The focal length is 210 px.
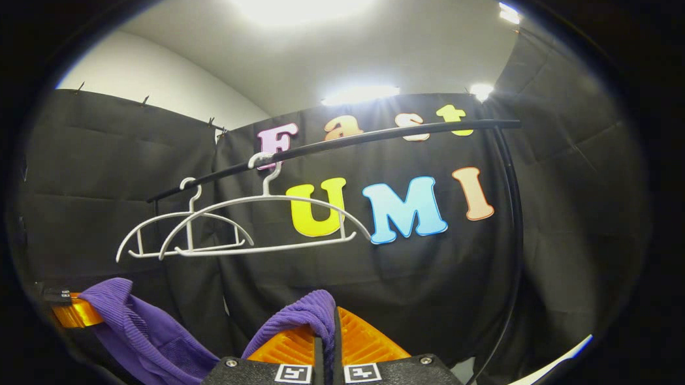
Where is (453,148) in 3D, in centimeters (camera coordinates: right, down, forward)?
(60.2, -28.2, 100.4)

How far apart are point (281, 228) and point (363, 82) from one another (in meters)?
2.441

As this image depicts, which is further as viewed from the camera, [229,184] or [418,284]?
[229,184]

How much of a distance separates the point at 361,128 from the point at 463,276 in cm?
102.1

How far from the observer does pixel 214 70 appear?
5.275 ft

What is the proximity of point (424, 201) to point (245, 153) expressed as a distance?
110.4cm

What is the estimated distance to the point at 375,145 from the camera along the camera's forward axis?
3.646 feet

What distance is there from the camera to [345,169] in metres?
1.089

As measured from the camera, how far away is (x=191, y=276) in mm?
785

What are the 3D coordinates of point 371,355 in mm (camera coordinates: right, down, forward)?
(16, 86, 69)

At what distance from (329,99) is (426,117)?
6.744 feet

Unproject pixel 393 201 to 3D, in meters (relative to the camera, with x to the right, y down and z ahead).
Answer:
(0.236, 0.043, 0.948)

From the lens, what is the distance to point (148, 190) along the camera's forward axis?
72.7 cm

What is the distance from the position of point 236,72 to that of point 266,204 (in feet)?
6.457

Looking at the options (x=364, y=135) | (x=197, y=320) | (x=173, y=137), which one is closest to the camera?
(x=364, y=135)

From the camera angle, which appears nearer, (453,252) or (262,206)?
(453,252)

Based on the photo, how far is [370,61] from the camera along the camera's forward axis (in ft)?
6.537

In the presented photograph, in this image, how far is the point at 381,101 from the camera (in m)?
1.223

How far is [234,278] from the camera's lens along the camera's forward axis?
943mm

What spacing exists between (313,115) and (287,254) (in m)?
0.967

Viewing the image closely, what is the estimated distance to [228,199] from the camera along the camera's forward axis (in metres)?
1.105

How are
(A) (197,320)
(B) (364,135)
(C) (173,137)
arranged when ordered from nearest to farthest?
(B) (364,135) → (A) (197,320) → (C) (173,137)

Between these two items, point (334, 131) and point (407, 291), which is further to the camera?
point (334, 131)
